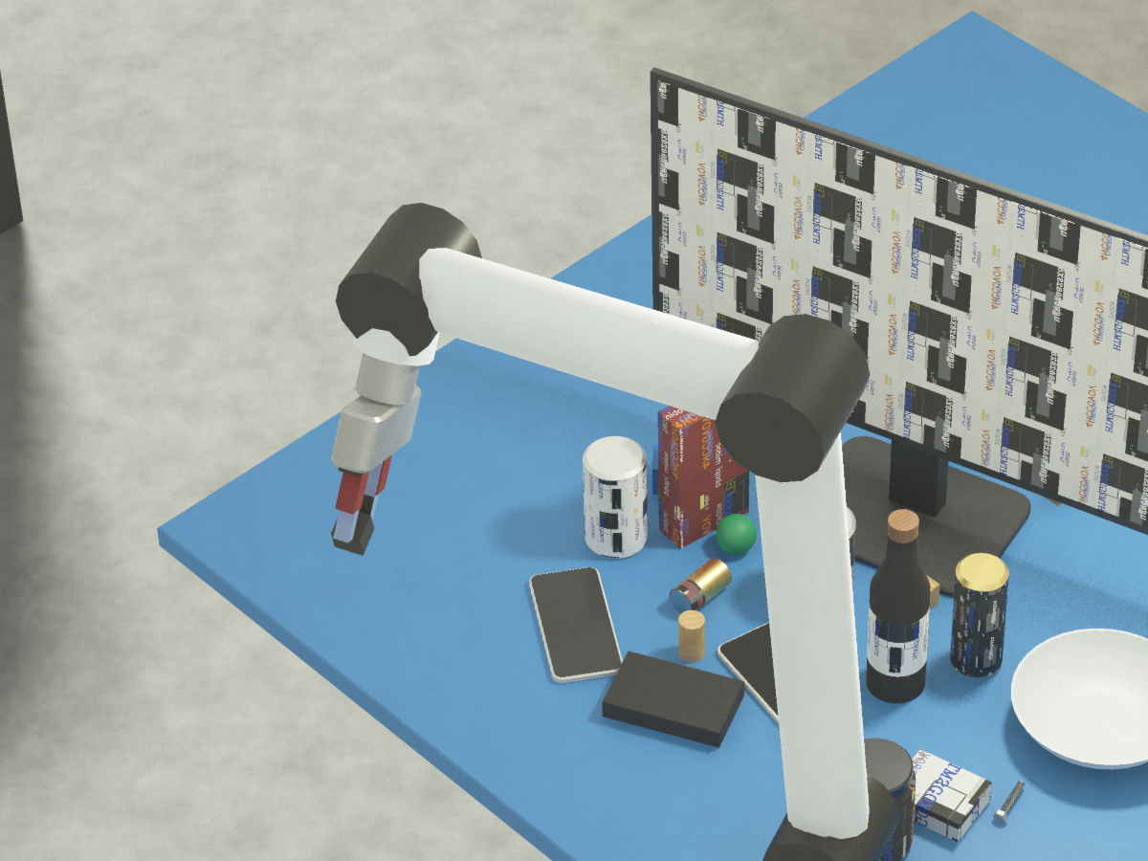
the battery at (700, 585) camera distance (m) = 4.1
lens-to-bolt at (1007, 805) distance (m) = 3.9
